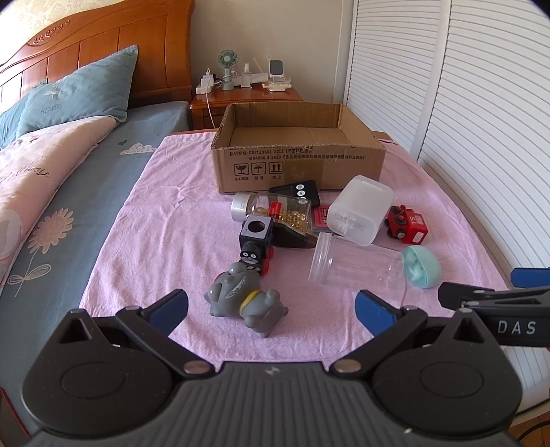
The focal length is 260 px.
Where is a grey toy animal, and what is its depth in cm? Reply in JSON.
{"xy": [235, 295], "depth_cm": 21.3}
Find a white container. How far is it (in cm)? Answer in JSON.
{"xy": [358, 211], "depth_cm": 27.3}
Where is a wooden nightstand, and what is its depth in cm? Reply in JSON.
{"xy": [220, 98], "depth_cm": 97.4}
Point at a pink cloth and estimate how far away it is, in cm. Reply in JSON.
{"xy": [174, 235], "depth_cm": 31.6}
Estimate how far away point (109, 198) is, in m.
0.511
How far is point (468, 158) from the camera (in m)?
0.493
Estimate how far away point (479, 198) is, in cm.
47.5
